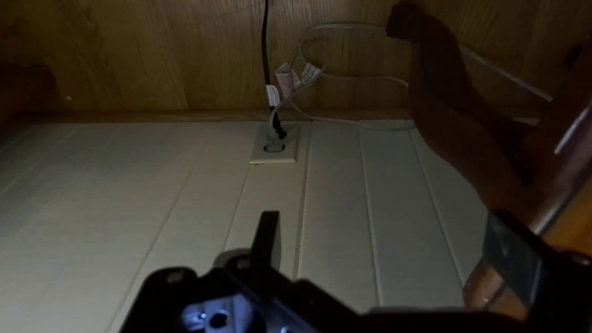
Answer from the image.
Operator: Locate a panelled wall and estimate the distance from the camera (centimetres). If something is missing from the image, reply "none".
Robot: [335, 211], 46.6 cm
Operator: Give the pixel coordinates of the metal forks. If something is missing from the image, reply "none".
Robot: none
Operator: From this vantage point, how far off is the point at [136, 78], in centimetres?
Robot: About 66.4 cm.
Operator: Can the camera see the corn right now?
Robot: No.
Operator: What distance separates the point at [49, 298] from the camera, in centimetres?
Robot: About 38.4 cm.
